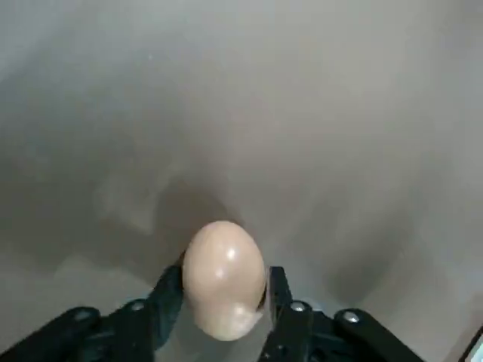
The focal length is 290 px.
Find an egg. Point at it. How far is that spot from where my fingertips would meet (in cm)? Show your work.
Where the fingertips would meet: at (227, 280), depth ≈ 15.6 cm
Egg: at (223, 267), depth ≈ 13.4 cm
Forward = object depth − fingertip depth = 13.4 − 15.6 = -2.2 cm
Right of the fingertips ≈ 0.0 cm
Down from the fingertips ≈ -1.3 cm
Straight-line distance = √(forward² + right² + down²) = √((-2.2)² + 0.0² + (-1.3)²) = 2.6 cm
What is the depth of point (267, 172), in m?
0.168
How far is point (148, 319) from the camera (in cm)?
10.1
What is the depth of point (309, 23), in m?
0.165
